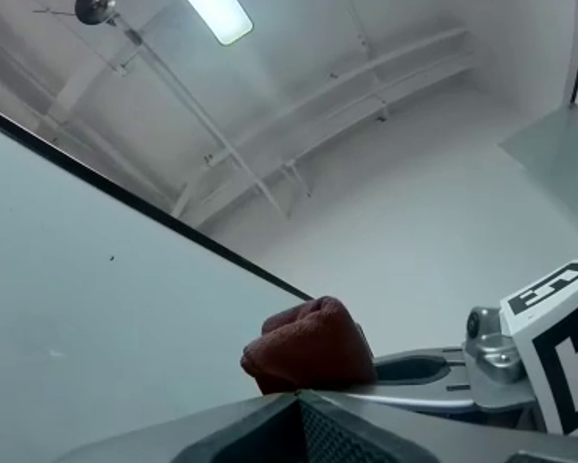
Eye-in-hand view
Compute the norm of the vector from the point at x=292, y=141 to the point at x=460, y=267. Measure in m.
Answer:
1.6 metres
What's the as-the-crow-flies distance from the point at x=452, y=392 to the point at x=438, y=131? Measure in m.
Answer:
2.4 metres
Can you tell how much farther the camera is from the point at x=438, y=131 than from the point at x=460, y=267? Measure in m.
Answer:
0.7 metres
How far from the point at x=181, y=307 is the point at x=474, y=180? Measure in m.
Answer:
2.0 metres
Of the point at x=345, y=204 and the point at x=181, y=307, which has the smaller depth?
Answer:
the point at x=181, y=307
